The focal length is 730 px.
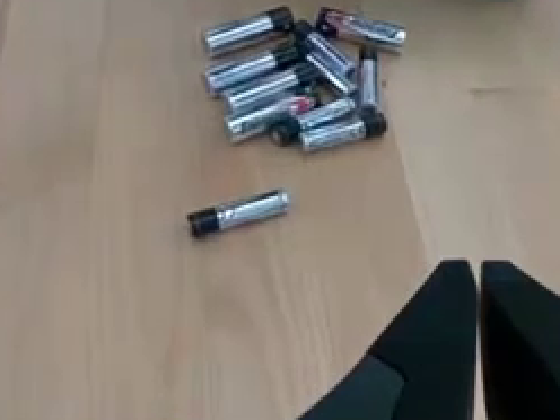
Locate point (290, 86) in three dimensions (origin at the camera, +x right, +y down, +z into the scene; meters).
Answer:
(0.006, -0.061, 0.365)

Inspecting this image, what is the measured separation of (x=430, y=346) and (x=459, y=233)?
10.21 inches

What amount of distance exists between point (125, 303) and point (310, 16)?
0.637ft

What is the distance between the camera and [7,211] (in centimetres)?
33.0

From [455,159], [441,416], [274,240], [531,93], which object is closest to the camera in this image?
[441,416]

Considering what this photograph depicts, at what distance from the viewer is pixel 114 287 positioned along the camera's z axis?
309 millimetres

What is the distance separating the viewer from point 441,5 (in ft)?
1.38

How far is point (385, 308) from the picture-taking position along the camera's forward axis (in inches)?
11.96

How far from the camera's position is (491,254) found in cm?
31.9

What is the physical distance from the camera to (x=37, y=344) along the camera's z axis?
0.29 m

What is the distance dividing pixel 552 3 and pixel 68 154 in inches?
11.43

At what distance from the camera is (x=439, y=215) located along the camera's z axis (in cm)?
33.1

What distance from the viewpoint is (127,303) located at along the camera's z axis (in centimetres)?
30.5

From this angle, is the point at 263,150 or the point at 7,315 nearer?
the point at 7,315

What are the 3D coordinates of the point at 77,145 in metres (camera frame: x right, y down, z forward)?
(-0.089, -0.030, 0.351)

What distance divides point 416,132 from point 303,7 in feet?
0.35

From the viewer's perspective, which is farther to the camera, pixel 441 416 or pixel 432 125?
pixel 432 125

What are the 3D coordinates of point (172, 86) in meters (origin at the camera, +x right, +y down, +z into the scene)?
(-0.051, -0.062, 0.374)

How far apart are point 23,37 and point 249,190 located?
0.492 ft

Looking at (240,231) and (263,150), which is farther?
(263,150)

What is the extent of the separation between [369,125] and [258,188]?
0.06 meters

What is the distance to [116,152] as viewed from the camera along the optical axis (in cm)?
34.9

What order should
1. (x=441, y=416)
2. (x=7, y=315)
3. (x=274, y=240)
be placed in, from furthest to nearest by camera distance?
(x=274, y=240) > (x=7, y=315) > (x=441, y=416)
